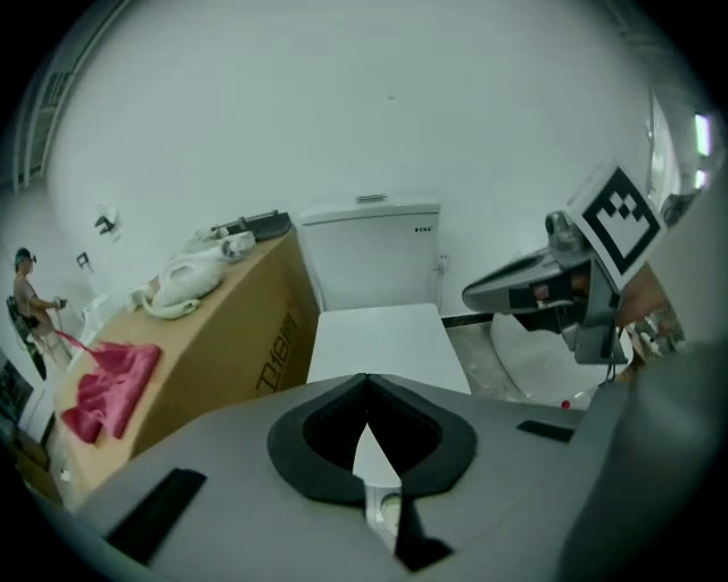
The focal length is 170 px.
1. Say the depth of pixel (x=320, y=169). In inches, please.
19
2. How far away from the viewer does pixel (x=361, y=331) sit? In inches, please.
17
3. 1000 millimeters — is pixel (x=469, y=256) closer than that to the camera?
yes
